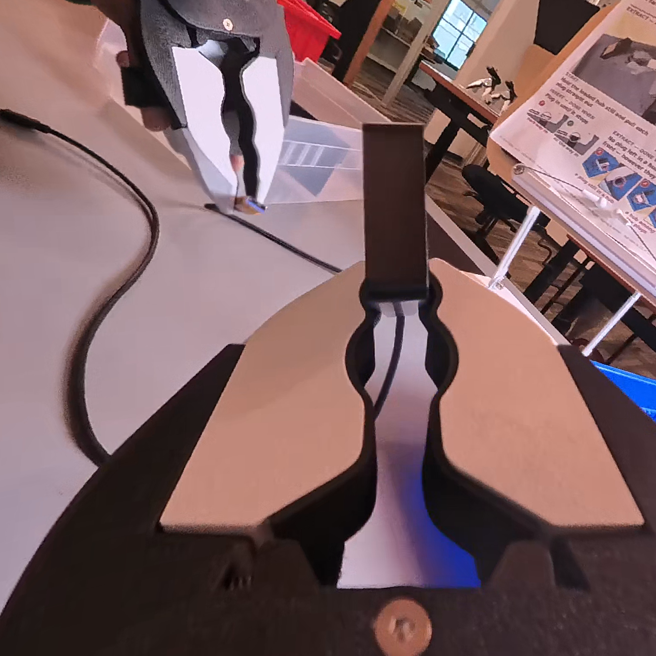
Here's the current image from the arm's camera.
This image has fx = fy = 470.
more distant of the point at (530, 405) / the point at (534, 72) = The point at (534, 72).
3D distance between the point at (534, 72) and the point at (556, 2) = 0.31 m.
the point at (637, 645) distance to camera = 0.05 m.
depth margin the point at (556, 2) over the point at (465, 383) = 1.63 m.
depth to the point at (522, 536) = 0.06 m.
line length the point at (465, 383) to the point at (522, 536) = 0.03 m.
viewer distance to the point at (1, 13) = 0.54 m.
